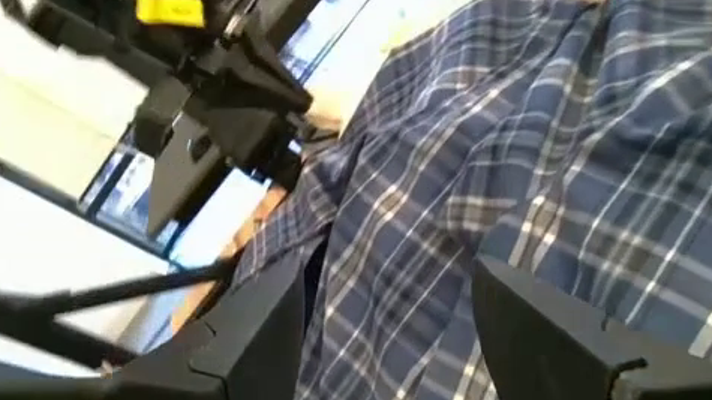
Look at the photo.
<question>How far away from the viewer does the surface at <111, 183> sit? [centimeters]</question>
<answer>Maybe 294.6 centimeters.</answer>
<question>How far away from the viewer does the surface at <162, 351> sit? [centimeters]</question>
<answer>Maybe 6.5 centimeters.</answer>
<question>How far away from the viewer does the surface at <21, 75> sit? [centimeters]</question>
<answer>Maybe 264.6 centimeters.</answer>
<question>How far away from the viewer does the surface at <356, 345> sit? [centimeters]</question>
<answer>Maybe 37.5 centimeters.</answer>
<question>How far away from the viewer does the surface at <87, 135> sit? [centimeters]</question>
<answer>Maybe 285.6 centimeters.</answer>
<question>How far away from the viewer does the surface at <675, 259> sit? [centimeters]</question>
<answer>Maybe 23.3 centimeters.</answer>
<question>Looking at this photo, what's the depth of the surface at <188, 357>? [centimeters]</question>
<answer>Somewhere near 6.3 centimeters.</answer>
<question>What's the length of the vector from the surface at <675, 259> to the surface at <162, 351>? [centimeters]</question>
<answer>roughly 24.6 centimeters</answer>
